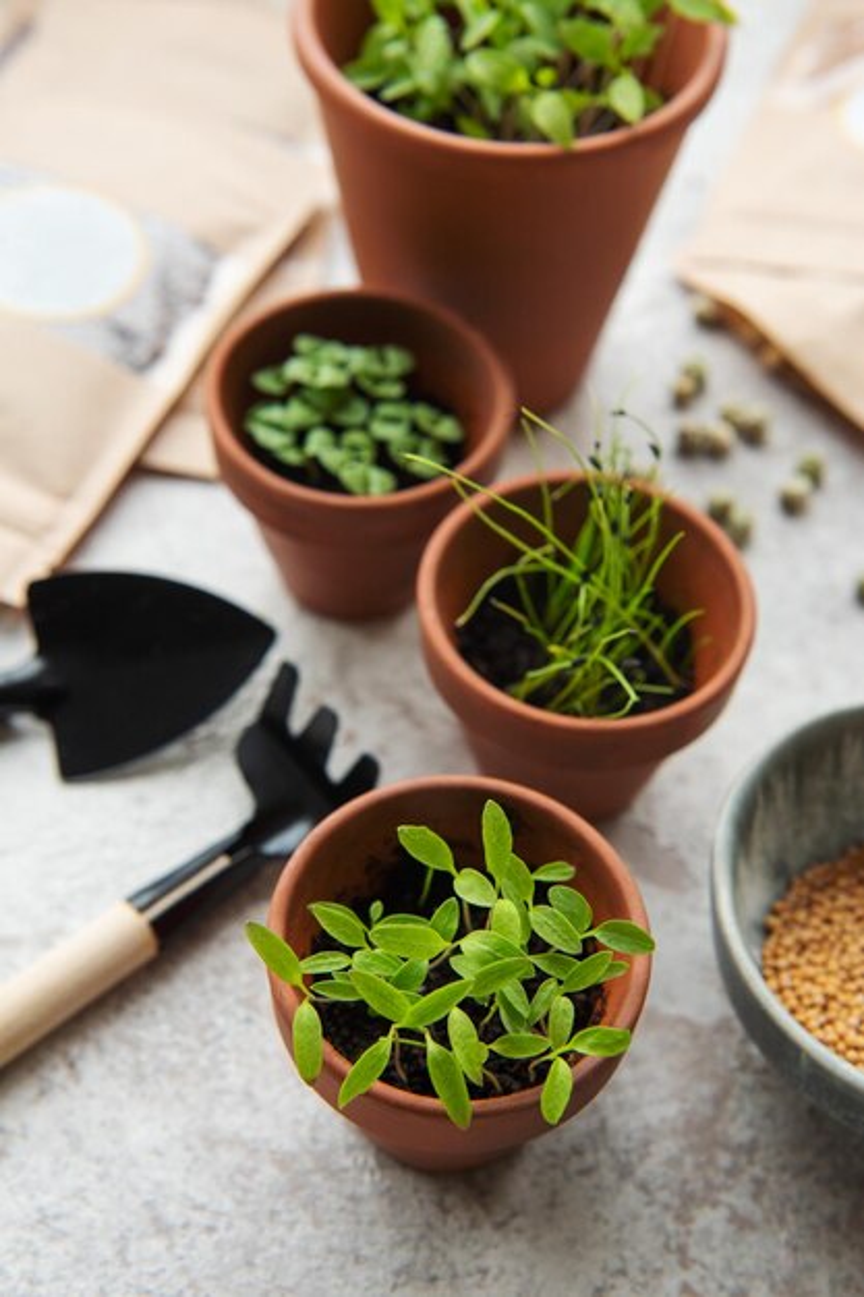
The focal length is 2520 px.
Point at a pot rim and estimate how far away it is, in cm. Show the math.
Position in the image: (496, 792)
Endpoints: (297, 854), (637, 1016)
Size in pixels = √((637 − 297)² + (1016 − 854)²) = 377 px
True size ≈ 6.6 cm
Depth = focal length × true size / size in pixels = 2520 × 6.6 / 377 = 44.1 cm
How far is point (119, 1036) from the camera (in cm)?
50.0
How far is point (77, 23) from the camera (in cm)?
66.0
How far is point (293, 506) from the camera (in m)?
0.53
